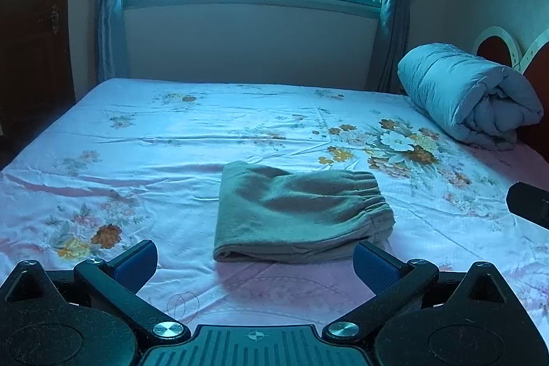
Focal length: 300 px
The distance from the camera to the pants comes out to 53.4 cm.
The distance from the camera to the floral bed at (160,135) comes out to 85.3 cm.
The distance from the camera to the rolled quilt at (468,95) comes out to 80.1 cm.
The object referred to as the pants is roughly 31.1 cm long.
